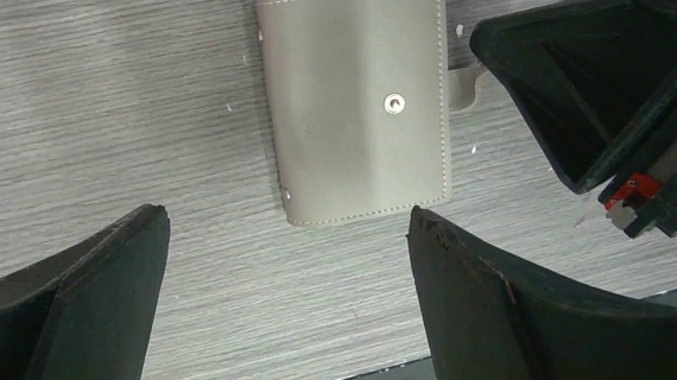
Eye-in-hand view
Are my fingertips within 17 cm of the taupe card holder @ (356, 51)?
yes
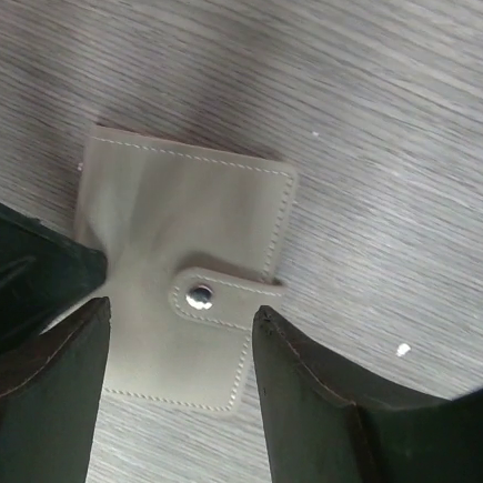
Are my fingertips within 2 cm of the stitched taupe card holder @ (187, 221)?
no
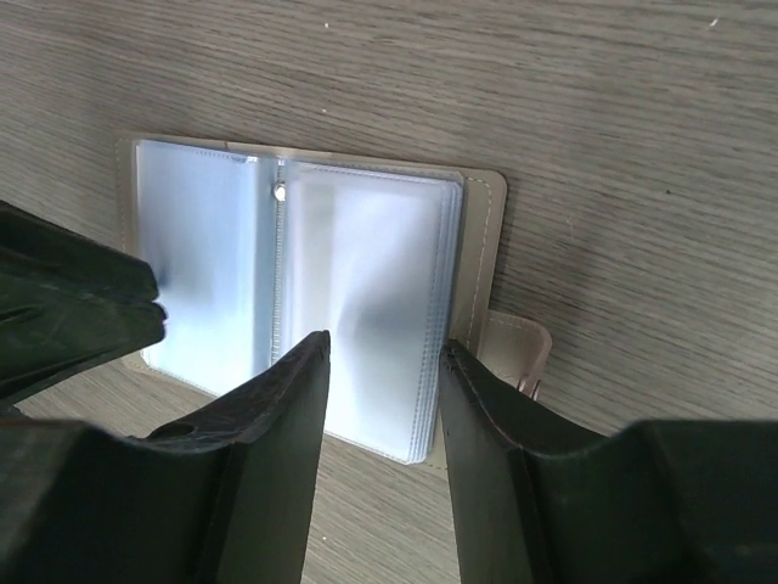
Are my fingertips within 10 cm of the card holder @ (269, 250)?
yes
